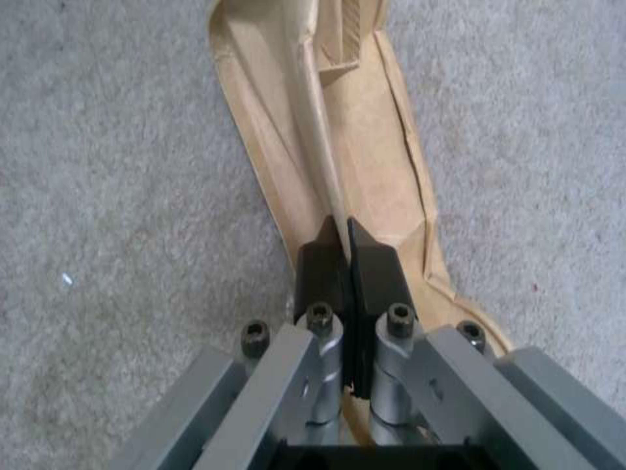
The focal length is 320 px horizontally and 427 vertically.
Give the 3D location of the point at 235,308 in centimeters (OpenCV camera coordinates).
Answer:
(-3.3, 2.3, 13.6)

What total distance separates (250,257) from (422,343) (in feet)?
0.27

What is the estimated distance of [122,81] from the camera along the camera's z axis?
0.417 ft

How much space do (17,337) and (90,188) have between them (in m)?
0.05

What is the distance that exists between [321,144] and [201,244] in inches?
2.33

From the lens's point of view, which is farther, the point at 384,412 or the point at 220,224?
the point at 220,224

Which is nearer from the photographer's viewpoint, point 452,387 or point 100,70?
point 452,387

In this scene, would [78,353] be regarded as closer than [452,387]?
No

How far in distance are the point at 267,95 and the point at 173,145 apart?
4.2 centimetres

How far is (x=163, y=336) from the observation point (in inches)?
4.99

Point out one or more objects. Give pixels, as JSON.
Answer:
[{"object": "tan paper bag", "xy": [365, 150]}]

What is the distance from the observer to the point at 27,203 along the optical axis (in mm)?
116

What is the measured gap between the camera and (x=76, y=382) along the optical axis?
117mm

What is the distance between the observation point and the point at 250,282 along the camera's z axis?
13.8cm

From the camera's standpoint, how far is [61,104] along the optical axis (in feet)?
0.40

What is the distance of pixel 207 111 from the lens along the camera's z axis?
13.7 cm

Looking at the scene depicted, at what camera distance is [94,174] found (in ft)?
0.40

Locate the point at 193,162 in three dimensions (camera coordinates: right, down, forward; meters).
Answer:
(-0.050, -0.024, 0.134)
